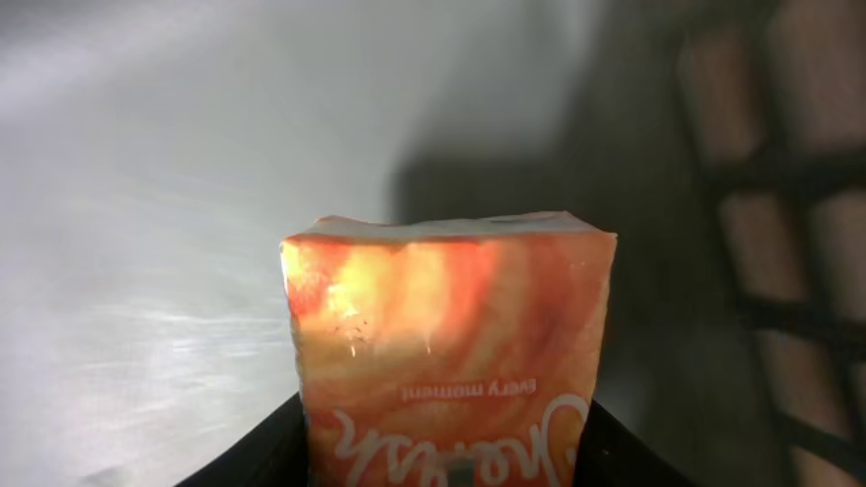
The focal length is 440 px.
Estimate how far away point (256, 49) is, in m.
0.109
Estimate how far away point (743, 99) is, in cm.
9.3
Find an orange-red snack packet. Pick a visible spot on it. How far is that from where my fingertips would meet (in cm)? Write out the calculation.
Where the fingertips would meet: pixel (431, 399), depth ≈ 9.5 cm
Orange-red snack packet: pixel (449, 310), depth ≈ 6.5 cm
Ahead = object depth - fingertip depth = 6.5 - 9.5 = -3.0 cm
Right of the fingertips ≈ 0.3 cm
Down from the fingertips ≈ -2.4 cm
Total distance = √(ahead² + right² + down²) = √((-3.0)² + 0.3² + (-2.4)²) = 3.9 cm
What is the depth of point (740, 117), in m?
0.095
